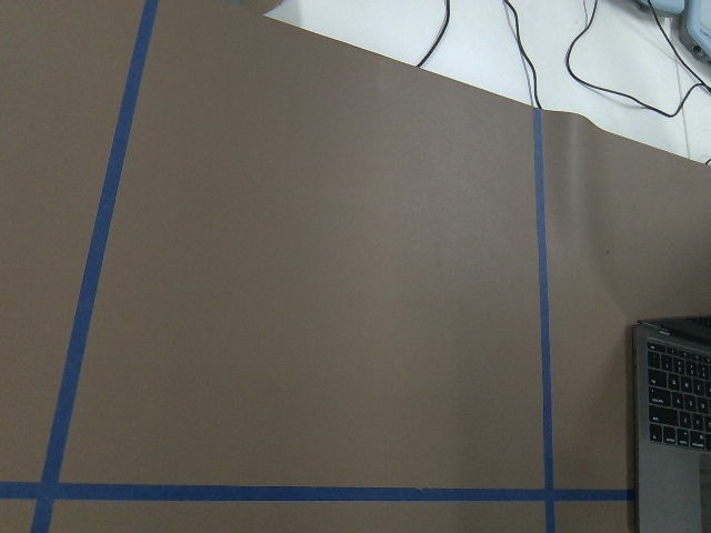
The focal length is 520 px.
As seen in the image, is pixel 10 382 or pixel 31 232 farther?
pixel 31 232

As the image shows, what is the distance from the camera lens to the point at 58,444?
33.5 centimetres

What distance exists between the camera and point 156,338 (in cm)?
37.2

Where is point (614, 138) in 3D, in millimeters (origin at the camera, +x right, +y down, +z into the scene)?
(307, -154, 609)

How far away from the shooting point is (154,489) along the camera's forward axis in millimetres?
351

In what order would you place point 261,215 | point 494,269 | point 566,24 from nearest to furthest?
1. point 261,215
2. point 494,269
3. point 566,24

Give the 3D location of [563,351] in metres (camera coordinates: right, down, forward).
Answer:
(0.206, 0.082, 0.509)

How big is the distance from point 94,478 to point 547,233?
454 mm

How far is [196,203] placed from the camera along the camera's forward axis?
0.405 meters

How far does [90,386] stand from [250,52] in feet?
0.993

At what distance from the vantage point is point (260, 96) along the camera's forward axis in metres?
0.448

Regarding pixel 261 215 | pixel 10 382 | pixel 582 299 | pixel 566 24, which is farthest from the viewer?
pixel 566 24

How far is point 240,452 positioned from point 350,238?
0.636 feet

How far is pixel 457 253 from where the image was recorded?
0.487 m

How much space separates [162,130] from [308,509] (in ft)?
1.028

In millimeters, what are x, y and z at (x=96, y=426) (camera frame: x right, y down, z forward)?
(-174, 107, 346)

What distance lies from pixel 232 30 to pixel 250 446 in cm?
35.0

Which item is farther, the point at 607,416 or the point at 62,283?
the point at 607,416

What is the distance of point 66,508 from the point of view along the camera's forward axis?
32.9 centimetres

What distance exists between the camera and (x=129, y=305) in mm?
371

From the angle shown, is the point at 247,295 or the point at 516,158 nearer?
the point at 247,295

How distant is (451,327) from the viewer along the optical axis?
0.467 metres

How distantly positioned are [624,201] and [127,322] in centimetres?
53.4
